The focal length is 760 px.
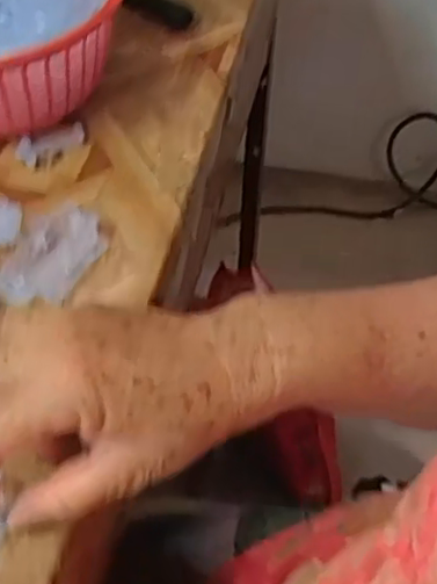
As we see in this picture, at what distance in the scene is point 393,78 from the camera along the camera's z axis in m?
1.665

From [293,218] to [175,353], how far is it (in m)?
1.294

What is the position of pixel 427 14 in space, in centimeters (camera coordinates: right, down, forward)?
(40.6, -54.2, 150.3)

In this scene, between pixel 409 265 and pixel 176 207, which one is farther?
pixel 409 265

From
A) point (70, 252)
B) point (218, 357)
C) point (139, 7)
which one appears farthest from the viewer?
point (139, 7)

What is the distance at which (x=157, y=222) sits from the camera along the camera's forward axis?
452 mm

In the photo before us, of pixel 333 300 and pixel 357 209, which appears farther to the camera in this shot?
pixel 357 209

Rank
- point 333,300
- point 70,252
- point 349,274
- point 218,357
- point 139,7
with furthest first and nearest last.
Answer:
point 349,274 → point 139,7 → point 70,252 → point 333,300 → point 218,357

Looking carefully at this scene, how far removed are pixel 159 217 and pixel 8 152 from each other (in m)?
0.125

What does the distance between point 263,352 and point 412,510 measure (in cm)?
8.8

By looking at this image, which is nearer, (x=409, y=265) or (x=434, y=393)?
(x=434, y=393)

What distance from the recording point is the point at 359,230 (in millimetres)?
1582

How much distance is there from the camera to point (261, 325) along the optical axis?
0.331 metres

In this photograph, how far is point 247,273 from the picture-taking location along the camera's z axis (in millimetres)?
1130

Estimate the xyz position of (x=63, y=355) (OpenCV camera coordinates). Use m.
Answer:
(-0.061, 0.025, 0.294)

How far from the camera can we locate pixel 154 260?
43.2 centimetres

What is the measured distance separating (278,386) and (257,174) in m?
0.847

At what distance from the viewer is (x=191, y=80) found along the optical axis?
21.52 inches

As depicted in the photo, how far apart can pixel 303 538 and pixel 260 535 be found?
0.027 meters

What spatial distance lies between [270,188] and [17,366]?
1.377 meters

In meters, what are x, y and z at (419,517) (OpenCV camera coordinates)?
(0.079, 0.089, 0.310)

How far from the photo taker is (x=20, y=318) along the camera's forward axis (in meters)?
0.402

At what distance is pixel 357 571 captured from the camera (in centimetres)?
33.0
